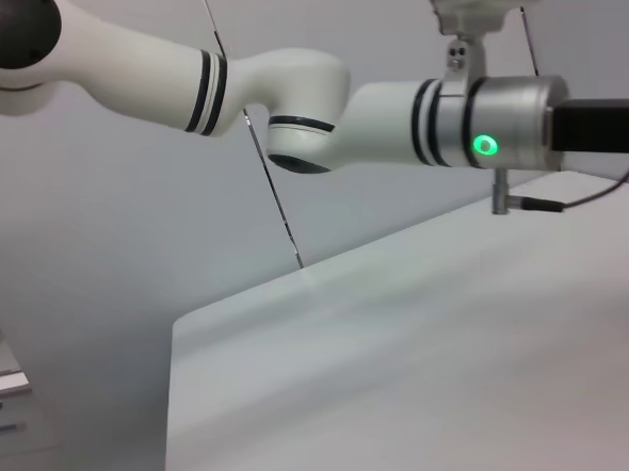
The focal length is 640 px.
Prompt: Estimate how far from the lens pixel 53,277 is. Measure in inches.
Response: 33.1 in

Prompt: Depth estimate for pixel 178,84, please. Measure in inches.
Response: 20.1 in

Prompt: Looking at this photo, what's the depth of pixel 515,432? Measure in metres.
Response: 0.437 m

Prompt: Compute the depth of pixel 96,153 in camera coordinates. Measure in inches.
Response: 32.0 in

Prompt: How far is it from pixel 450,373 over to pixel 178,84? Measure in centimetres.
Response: 31.8 cm

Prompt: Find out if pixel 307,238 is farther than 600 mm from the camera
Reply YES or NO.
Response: YES

